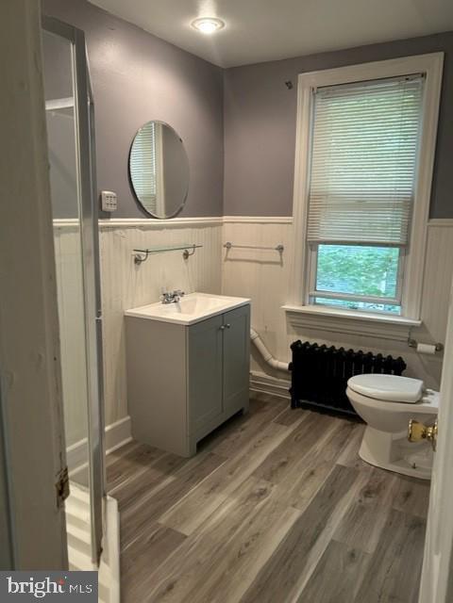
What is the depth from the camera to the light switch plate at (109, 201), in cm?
248.2
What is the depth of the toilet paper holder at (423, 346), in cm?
295.1
